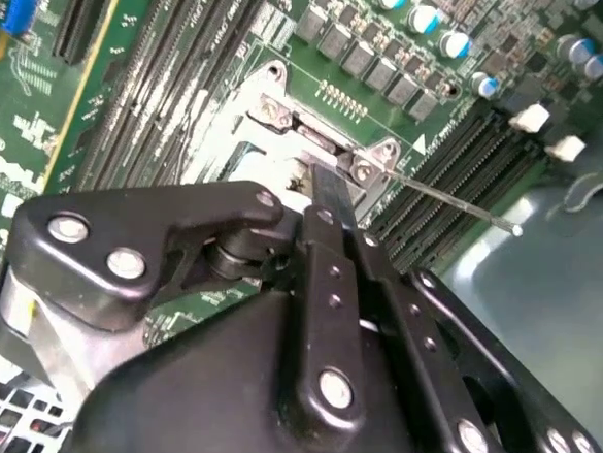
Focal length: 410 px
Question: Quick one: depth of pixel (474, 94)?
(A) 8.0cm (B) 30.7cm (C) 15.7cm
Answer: C

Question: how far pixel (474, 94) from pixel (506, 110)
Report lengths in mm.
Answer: 18mm.

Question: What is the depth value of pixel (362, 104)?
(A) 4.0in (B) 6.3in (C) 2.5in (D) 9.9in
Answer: B

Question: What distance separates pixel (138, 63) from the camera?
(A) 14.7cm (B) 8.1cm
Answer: A

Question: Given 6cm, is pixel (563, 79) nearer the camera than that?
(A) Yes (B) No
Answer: B

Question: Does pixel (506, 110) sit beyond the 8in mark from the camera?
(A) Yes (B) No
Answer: B

